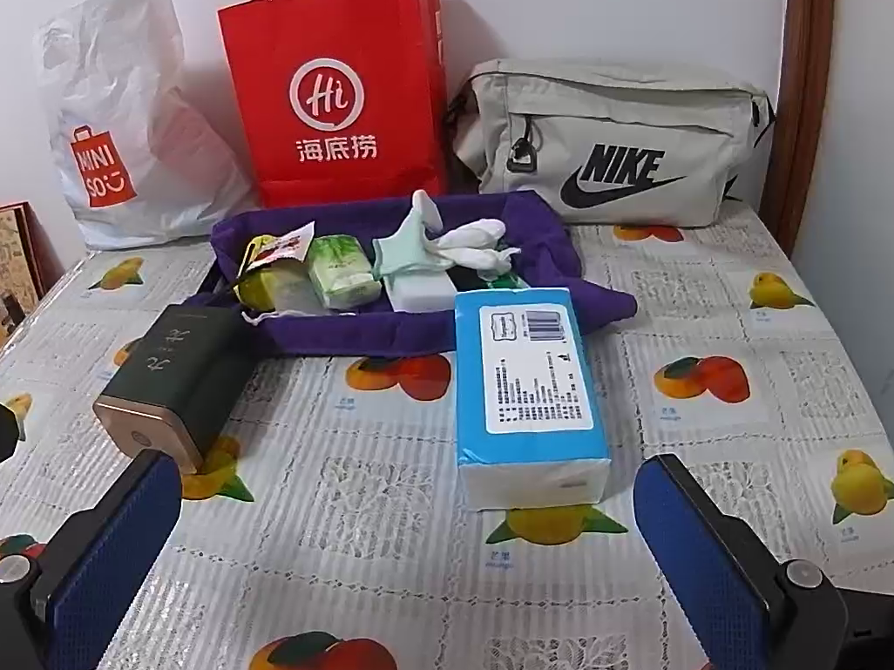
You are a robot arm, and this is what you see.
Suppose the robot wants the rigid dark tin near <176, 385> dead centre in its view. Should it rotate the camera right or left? left
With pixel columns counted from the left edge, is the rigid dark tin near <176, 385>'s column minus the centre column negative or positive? negative
